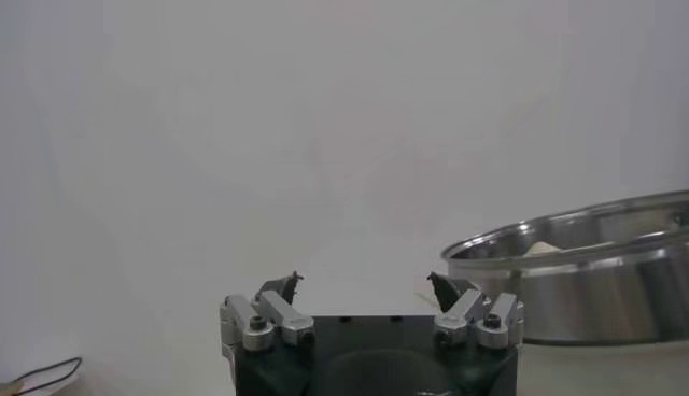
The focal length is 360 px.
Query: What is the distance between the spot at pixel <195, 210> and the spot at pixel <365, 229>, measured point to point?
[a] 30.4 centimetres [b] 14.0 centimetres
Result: a
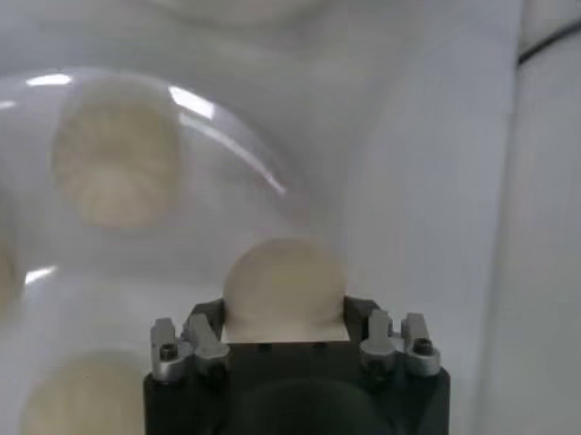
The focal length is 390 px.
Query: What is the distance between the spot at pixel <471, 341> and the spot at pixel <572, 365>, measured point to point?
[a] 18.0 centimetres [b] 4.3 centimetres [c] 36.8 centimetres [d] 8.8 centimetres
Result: d
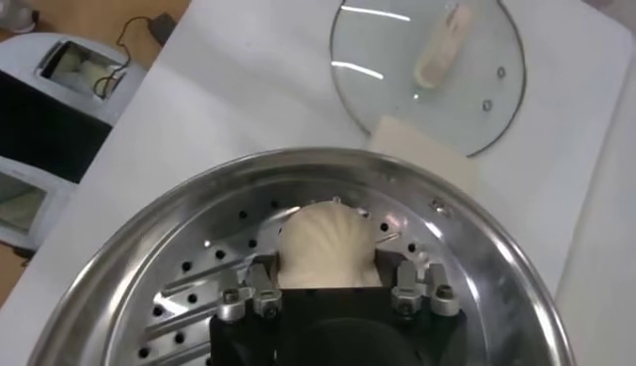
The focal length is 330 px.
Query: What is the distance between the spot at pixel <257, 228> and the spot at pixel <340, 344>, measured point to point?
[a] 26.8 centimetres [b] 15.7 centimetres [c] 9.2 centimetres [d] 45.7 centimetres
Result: b
